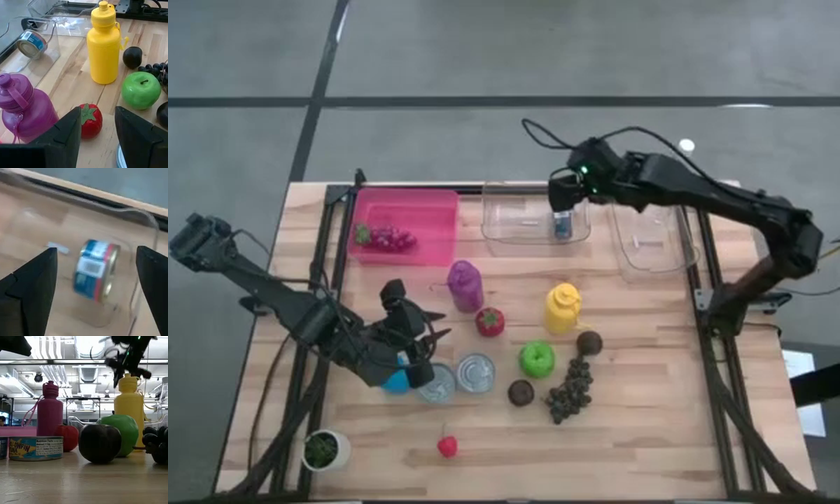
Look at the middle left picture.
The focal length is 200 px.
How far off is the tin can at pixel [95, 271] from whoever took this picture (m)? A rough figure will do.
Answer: Approx. 0.24 metres.
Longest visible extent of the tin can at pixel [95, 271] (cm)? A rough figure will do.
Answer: Approx. 8 centimetres.
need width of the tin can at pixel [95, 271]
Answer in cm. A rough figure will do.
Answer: Approx. 4 centimetres.
